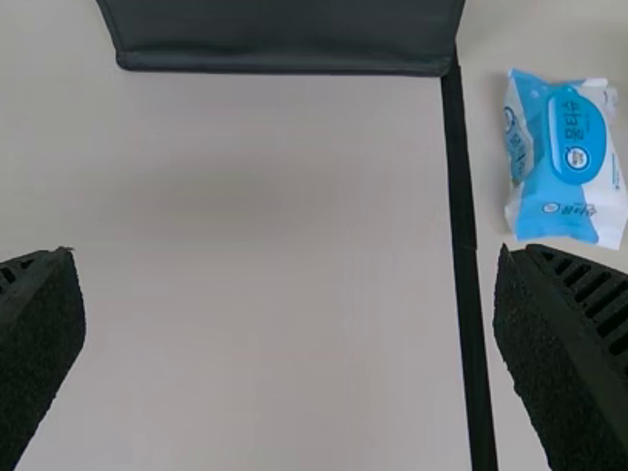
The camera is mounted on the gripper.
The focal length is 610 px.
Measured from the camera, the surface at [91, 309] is 44.8 centimetres away.
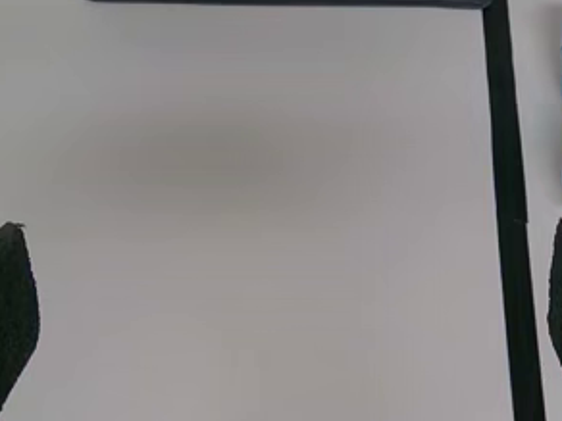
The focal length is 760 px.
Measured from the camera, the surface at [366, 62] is 50.9 centimetres away.
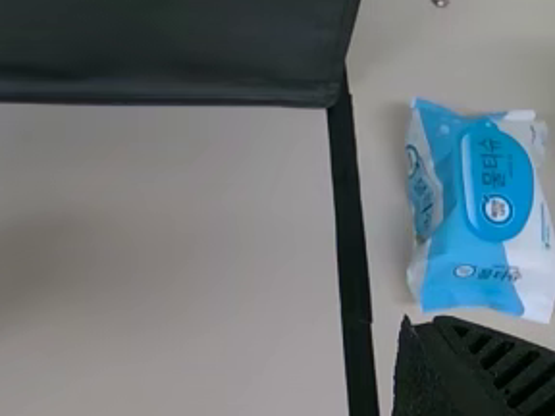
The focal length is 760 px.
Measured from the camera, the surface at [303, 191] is 51.6 centimetres away.
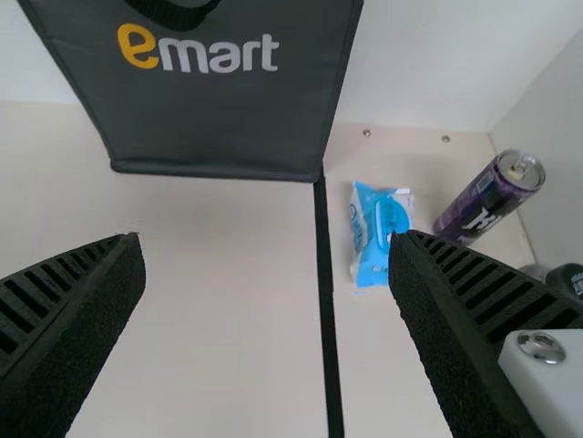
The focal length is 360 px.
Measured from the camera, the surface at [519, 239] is 52.5 centimetres away.
